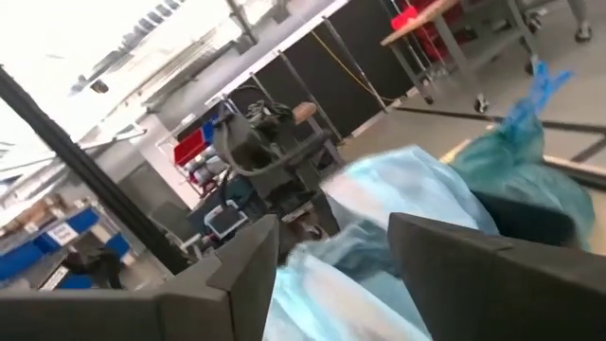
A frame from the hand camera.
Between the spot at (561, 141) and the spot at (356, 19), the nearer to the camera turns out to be the spot at (561, 141).
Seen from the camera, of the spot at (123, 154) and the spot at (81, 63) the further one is the spot at (123, 154).
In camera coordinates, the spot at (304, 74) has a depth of 4.51 meters.
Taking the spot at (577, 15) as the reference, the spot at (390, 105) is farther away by 1.88 meters.
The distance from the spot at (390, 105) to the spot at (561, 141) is 2.91 meters.
